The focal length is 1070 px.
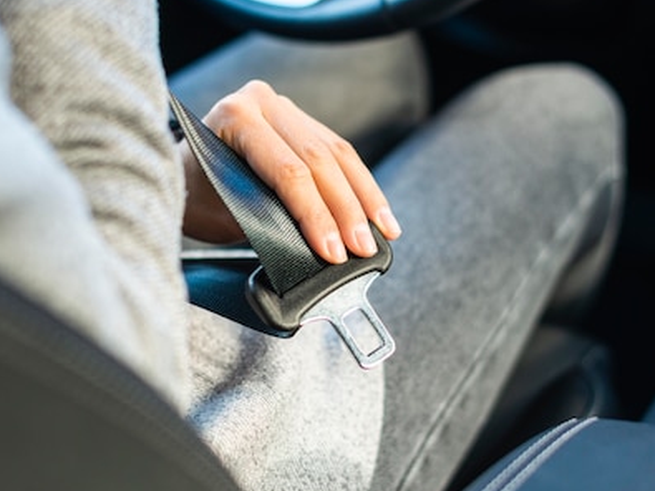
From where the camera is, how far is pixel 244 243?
0.70m

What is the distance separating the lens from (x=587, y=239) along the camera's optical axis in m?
0.93

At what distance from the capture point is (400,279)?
30.0 inches

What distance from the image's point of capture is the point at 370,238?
61 centimetres

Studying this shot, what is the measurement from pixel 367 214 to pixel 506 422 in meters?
0.30

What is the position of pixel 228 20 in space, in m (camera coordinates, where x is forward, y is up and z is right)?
(0.97, 0.21, -0.09)

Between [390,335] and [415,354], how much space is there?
3.0 inches

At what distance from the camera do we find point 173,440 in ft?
1.25

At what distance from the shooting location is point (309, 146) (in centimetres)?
63

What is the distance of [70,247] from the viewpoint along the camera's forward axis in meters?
0.37

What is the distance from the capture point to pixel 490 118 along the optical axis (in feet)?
3.01

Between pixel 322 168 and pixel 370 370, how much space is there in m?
0.14

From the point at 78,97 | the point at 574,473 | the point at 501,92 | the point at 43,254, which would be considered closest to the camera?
the point at 43,254

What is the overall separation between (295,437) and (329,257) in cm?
11

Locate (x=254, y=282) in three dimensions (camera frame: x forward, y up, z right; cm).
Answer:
(59, -2, -4)

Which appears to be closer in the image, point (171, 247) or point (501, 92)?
point (171, 247)

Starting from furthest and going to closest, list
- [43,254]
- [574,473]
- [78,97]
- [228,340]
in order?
[228,340] → [574,473] → [78,97] → [43,254]

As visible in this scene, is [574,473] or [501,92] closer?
[574,473]

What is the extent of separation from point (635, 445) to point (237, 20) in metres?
0.55

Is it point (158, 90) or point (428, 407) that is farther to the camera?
point (428, 407)

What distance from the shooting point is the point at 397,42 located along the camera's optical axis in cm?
110

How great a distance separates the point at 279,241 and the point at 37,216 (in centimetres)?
23

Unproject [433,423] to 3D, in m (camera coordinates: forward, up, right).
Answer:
(0.72, -0.12, 0.07)
